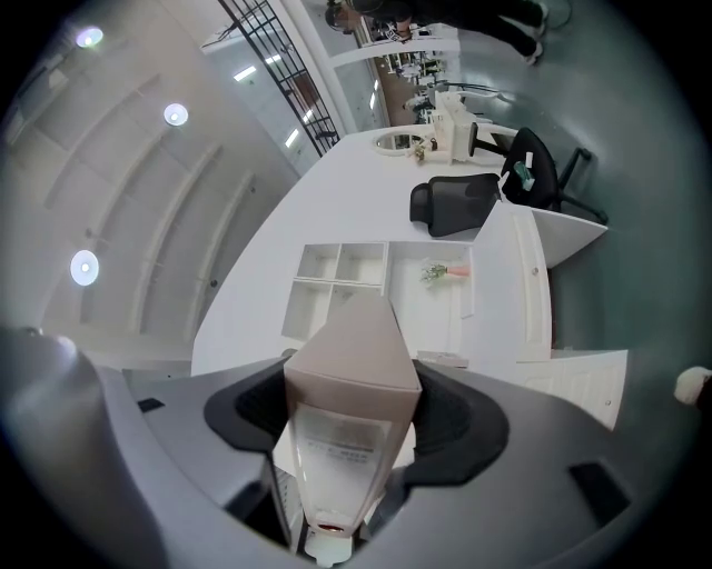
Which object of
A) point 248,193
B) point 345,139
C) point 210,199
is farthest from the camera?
point 248,193

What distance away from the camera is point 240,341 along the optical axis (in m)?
1.458

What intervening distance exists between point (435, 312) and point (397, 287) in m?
0.316

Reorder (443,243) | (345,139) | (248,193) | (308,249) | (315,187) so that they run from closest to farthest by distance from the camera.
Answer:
(443,243)
(308,249)
(315,187)
(345,139)
(248,193)

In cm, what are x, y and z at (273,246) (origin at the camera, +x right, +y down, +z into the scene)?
(-88.3, -38.5, 171.3)

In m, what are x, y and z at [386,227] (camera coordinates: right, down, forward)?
(0.269, -0.451, 1.348)

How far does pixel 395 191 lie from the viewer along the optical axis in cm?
143.8

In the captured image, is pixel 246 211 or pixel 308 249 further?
pixel 246 211

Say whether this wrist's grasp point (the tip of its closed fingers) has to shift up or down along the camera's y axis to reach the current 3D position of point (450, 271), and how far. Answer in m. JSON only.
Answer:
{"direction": "up", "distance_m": 0.112}

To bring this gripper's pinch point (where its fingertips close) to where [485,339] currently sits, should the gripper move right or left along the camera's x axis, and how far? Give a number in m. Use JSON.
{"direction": "right", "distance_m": 0.603}

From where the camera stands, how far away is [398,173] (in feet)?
4.923

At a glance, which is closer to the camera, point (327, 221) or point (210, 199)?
point (327, 221)

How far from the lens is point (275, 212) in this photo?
6.293 feet

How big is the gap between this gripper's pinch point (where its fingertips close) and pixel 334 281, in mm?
966

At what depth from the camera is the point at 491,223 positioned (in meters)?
0.647

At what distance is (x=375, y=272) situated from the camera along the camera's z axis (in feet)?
4.141

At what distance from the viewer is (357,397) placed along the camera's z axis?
0.064 metres

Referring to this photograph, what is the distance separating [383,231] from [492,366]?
115.8cm

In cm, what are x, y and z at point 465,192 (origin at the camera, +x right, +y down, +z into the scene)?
(83.1, -66.3, 103.8)

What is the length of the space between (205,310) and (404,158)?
539.6 centimetres

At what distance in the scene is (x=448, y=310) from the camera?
3.377 feet

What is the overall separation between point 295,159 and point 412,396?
6304 millimetres

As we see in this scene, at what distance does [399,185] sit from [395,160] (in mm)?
417

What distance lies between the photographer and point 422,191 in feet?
3.897

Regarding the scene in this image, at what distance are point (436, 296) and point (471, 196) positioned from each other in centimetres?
78.9

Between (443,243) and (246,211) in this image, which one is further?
(246,211)

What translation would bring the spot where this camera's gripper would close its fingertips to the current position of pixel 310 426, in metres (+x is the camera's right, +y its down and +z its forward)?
(-0.015, 0.019, -0.039)
